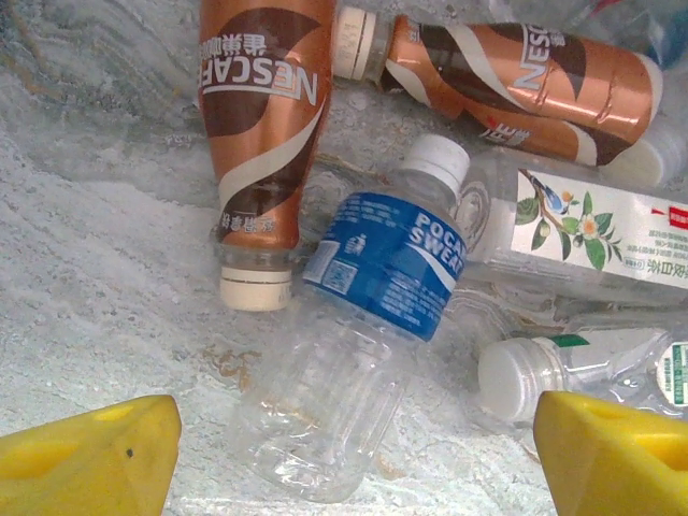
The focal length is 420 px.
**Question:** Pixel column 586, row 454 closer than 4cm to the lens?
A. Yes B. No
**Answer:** B

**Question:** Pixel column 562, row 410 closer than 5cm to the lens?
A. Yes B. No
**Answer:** B

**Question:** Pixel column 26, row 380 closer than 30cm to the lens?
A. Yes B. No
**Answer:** A

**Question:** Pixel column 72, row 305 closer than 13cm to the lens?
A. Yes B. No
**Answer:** B

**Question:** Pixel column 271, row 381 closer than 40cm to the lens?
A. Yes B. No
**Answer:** A

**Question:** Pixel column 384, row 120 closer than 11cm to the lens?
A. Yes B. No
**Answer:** B

